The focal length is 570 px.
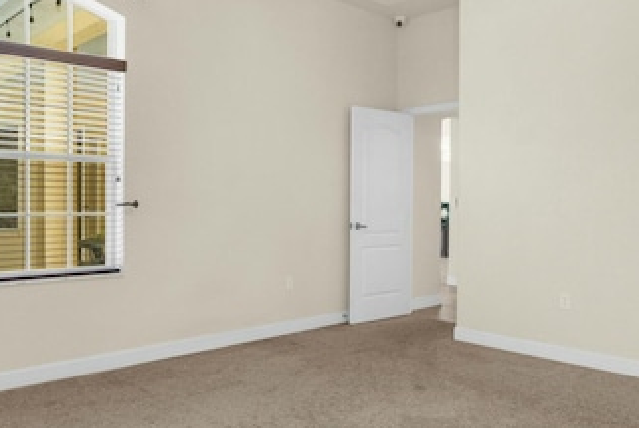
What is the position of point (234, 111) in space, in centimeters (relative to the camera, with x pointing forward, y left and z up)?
(473, 72, 85)

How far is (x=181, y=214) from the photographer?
4.39 meters

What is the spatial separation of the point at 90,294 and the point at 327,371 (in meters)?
1.75

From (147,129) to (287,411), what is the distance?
2.25 m

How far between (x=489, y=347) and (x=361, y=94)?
8.93 ft

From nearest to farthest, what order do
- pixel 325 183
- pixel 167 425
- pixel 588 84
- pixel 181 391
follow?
pixel 167 425 → pixel 181 391 → pixel 588 84 → pixel 325 183

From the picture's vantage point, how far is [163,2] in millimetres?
4252

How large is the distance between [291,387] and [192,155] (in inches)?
76.2

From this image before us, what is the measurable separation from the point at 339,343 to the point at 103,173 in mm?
2353

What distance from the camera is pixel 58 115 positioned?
3792 millimetres

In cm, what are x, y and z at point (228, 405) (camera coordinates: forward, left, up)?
(336, 55, -113)

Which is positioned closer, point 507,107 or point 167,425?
point 167,425

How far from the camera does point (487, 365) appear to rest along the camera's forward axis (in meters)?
4.28

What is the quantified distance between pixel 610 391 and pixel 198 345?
2.93 metres

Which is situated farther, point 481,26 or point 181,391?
point 481,26

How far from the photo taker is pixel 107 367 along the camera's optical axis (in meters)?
3.97

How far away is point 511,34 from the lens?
4.70 meters

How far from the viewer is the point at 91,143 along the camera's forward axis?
3968mm

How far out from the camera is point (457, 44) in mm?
5666

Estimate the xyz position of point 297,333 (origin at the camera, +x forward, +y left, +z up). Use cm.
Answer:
(517, 21, -109)

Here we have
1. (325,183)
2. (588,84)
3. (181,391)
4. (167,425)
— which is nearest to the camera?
(167,425)

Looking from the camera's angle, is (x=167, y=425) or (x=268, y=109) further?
(x=268, y=109)

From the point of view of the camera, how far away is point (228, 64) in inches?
184
